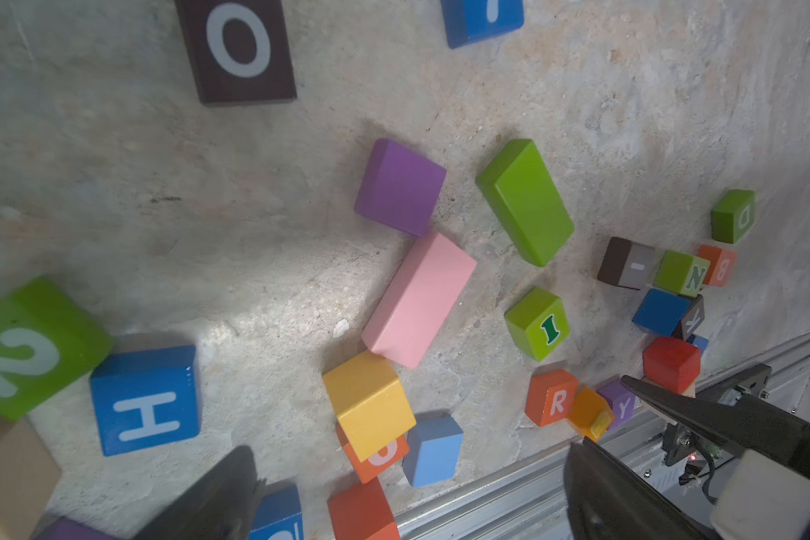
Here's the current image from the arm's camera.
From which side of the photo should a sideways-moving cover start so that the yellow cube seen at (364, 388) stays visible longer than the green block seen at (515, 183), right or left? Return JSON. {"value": "right"}
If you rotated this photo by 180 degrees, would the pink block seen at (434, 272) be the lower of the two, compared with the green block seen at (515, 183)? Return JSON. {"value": "no"}
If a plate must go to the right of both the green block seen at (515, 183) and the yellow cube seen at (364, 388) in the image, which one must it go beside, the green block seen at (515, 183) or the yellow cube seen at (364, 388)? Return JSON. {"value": "the green block"}
